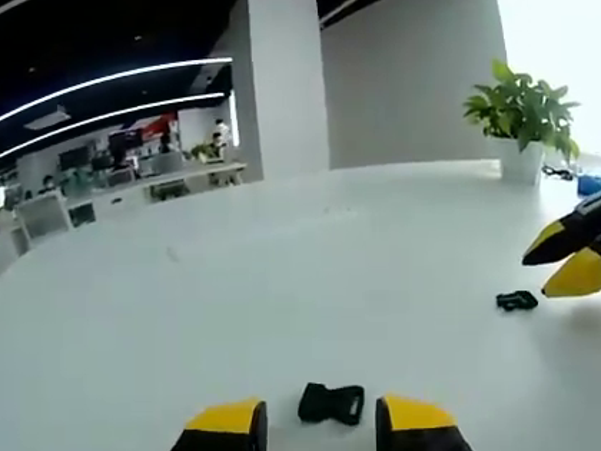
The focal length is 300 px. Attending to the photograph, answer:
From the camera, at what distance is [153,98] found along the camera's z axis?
189.10 inches

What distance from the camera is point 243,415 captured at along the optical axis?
0.281 ft

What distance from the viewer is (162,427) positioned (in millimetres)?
116

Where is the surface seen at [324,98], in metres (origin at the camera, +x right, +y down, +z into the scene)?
(0.218, -1.247, 2.768)

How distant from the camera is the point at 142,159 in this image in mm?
4183

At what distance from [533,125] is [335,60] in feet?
10.846

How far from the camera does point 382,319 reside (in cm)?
19.2

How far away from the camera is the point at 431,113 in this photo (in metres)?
2.388

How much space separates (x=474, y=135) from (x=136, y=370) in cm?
254.1

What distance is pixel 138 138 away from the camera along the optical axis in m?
4.342

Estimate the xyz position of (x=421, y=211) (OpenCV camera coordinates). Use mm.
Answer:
(188, -25, 448)

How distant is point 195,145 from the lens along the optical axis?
201.32 inches

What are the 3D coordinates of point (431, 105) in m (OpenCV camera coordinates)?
(1.132, -1.092, 2.353)

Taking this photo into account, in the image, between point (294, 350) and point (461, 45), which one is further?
point (461, 45)

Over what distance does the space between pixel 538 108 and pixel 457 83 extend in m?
1.826

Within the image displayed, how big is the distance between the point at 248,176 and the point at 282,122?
0.696 meters

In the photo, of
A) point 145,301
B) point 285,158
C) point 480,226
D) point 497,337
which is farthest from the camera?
point 285,158

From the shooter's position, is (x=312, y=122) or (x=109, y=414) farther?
(x=312, y=122)

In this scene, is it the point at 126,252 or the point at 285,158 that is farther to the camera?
the point at 285,158

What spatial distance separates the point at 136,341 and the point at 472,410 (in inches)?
8.80

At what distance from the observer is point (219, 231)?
447 mm

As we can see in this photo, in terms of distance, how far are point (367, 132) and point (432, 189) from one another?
2804 millimetres

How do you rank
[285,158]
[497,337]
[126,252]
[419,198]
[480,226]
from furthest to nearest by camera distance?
[285,158] → [419,198] → [126,252] → [480,226] → [497,337]
